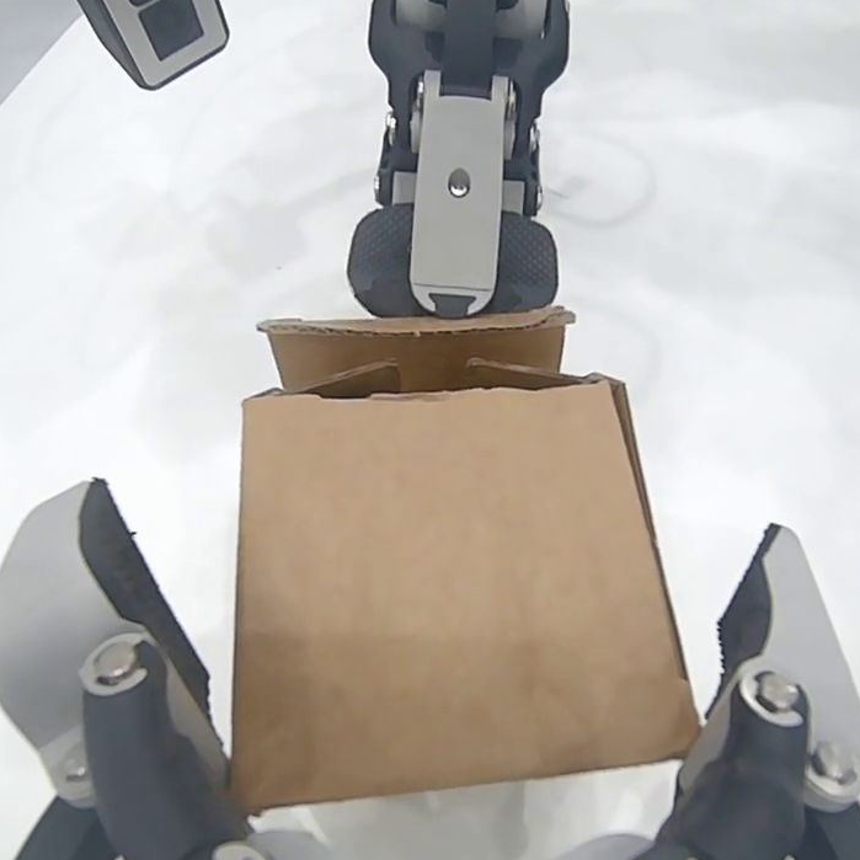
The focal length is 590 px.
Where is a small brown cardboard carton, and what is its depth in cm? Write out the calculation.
Position in the image: (455, 608)
Endpoints: (237, 569), (651, 521)
Span in the image = √((651 - 237)² + (569 - 521)²) = 417 px
Real span ≈ 8.0 cm
Depth = focal length × real span / span in the image = 590 × 8.0 / 417 = 11.3 cm
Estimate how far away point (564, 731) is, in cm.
9.7
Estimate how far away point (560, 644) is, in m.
0.10
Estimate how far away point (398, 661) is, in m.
0.10
